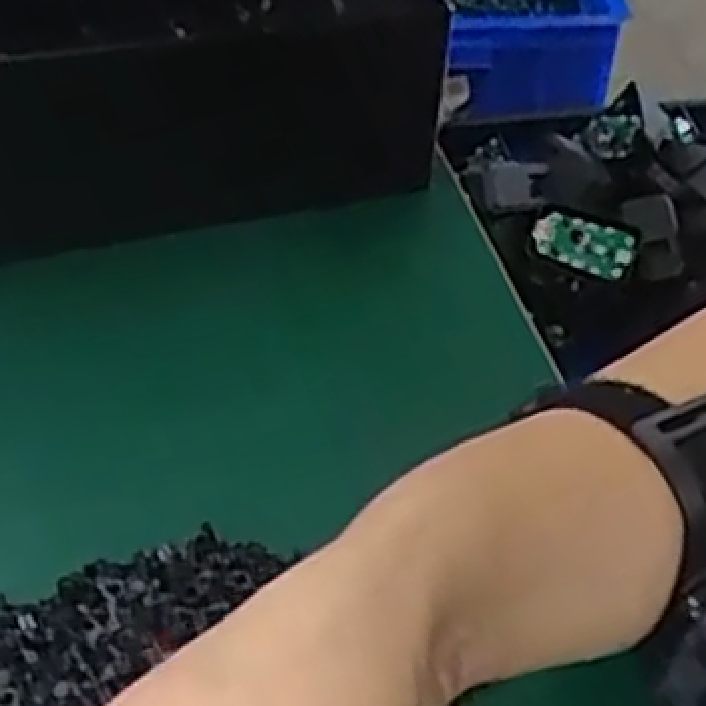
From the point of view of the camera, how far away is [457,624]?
0.888 ft

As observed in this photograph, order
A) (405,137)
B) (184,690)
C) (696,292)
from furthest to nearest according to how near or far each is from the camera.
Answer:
(696,292), (405,137), (184,690)

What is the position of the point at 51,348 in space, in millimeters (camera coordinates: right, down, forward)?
(-111, -1, 466)

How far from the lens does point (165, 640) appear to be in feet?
1.127

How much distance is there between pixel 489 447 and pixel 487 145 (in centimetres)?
60.5

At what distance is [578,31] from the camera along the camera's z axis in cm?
119.8

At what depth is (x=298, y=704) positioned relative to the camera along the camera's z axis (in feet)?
0.757

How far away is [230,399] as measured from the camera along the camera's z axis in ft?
1.558

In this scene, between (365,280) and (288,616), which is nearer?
(288,616)

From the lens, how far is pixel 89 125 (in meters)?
0.472

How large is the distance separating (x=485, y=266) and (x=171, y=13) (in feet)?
0.704

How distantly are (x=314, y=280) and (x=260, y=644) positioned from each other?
282mm

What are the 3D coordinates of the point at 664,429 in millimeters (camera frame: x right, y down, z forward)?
(80, 20, 319)

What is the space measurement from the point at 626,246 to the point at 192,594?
1.672ft

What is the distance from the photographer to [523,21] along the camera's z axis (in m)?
1.212

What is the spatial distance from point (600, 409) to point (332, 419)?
0.187 metres

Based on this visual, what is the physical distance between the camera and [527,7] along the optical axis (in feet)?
4.068

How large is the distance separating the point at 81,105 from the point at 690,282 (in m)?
0.469

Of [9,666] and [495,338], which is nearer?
[9,666]

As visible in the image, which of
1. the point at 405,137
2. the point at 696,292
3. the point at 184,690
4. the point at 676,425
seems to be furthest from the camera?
the point at 696,292

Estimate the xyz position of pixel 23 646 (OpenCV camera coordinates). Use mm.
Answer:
(-92, 82, 348)

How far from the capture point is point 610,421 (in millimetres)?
319

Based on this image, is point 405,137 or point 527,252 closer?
point 405,137
